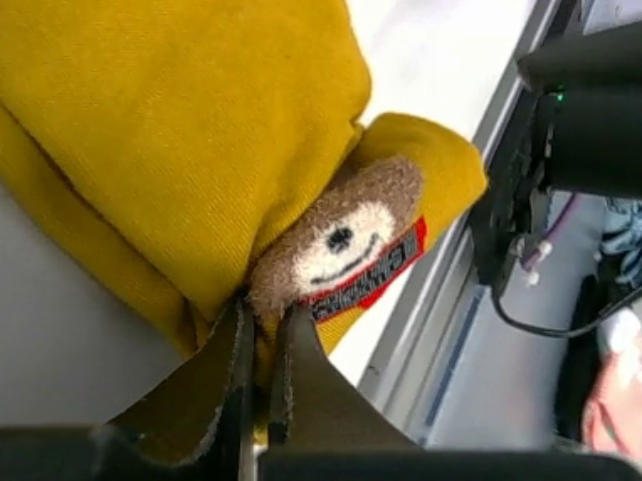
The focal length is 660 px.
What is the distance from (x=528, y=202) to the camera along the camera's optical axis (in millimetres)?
363

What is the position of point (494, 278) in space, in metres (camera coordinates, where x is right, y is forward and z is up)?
(0.090, 0.343, -0.020)

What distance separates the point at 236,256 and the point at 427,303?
172 mm

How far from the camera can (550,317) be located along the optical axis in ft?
1.911

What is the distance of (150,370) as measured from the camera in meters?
0.137

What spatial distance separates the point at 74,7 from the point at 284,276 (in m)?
0.066

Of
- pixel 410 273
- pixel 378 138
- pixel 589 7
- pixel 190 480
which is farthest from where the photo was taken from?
pixel 589 7

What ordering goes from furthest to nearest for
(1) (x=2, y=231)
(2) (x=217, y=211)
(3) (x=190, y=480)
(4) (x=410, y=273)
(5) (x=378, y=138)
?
(4) (x=410, y=273)
(5) (x=378, y=138)
(2) (x=217, y=211)
(1) (x=2, y=231)
(3) (x=190, y=480)

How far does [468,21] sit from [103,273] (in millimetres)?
210

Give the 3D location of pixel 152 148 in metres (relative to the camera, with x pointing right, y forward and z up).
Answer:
(-0.029, 0.111, 0.016)

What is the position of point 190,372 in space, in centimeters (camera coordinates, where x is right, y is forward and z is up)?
(-2.0, 9.8, -2.0)

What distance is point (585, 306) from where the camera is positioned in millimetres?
723

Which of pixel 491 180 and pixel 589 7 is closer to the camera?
pixel 491 180

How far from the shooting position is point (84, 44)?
10.0 centimetres

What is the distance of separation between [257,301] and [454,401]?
8.69 inches

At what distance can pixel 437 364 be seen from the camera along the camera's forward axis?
30.8 cm

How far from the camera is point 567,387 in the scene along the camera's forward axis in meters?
0.690

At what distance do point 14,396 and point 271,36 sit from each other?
8.1cm

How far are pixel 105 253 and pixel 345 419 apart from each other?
5.7cm

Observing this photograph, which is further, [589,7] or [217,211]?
[589,7]

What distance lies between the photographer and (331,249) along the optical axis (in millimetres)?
143

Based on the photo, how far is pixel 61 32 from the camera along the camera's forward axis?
0.096m
